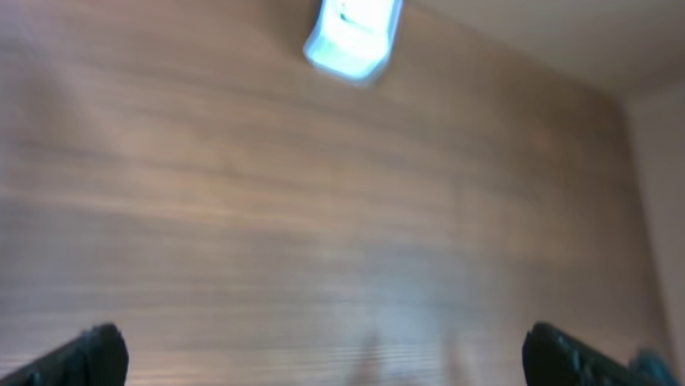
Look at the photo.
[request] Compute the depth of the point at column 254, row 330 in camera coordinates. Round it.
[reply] 39 centimetres
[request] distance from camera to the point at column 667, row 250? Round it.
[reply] 82 centimetres
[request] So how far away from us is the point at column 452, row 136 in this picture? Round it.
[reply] 61 centimetres
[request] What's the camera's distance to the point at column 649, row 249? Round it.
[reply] 84 centimetres
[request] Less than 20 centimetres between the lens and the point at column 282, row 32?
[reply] no
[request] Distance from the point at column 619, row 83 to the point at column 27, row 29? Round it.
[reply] 102 centimetres
